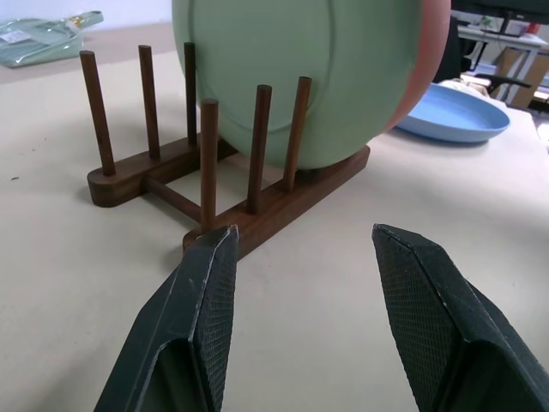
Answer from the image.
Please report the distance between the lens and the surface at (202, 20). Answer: It's roughly 23 cm from the lens.
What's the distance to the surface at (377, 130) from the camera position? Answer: 20 cm, roughly.
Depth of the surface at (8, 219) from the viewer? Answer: Roughly 20 cm from the viewpoint.
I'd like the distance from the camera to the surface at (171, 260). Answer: Estimated at 19 cm.
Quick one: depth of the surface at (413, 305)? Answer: Estimated at 8 cm.
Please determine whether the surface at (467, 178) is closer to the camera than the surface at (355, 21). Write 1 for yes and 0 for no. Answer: 0
